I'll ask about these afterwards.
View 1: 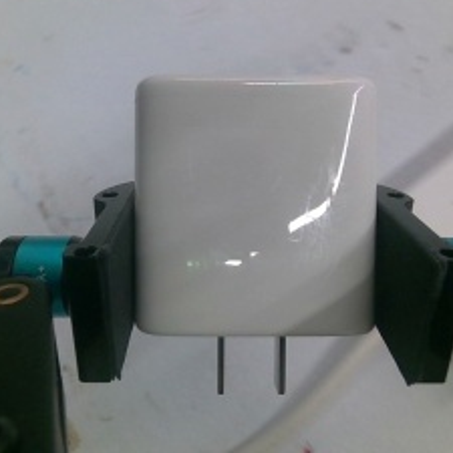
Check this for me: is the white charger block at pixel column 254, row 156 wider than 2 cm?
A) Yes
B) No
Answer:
A
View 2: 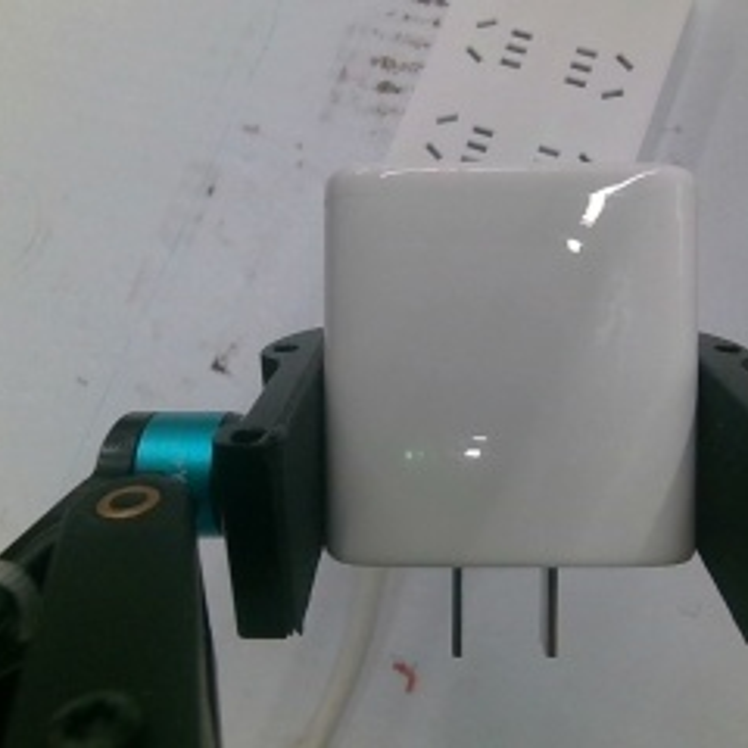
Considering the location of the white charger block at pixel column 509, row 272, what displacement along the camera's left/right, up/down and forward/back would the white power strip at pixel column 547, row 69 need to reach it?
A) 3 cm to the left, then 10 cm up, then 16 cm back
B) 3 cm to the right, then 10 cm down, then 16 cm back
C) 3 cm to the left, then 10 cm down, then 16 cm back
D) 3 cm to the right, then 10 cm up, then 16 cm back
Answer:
C
